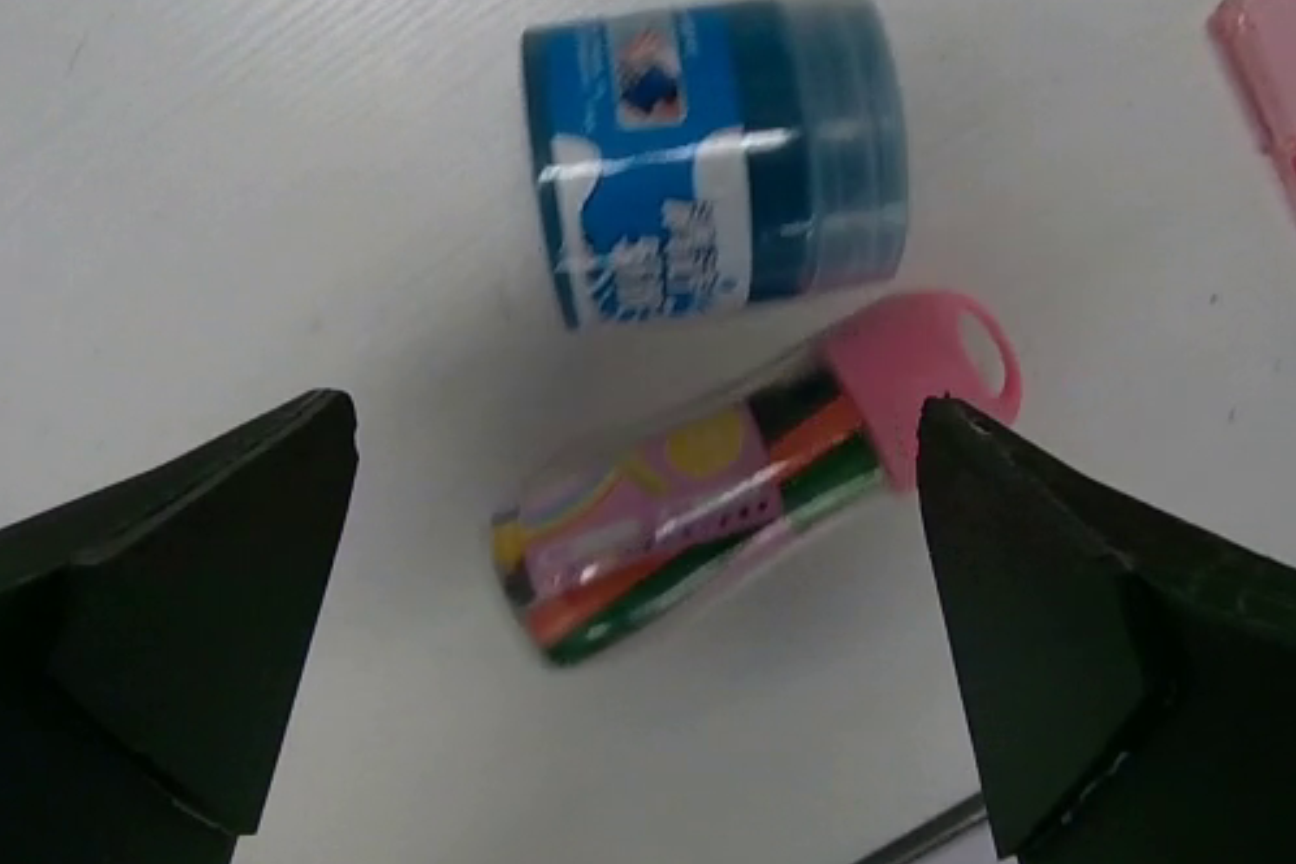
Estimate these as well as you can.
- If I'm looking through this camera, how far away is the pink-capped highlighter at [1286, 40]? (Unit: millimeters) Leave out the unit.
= 245
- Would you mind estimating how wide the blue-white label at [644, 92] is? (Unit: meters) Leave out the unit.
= 0.04
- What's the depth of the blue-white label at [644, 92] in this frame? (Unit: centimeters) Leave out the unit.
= 19
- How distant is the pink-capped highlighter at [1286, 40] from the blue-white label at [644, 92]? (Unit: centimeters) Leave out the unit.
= 17
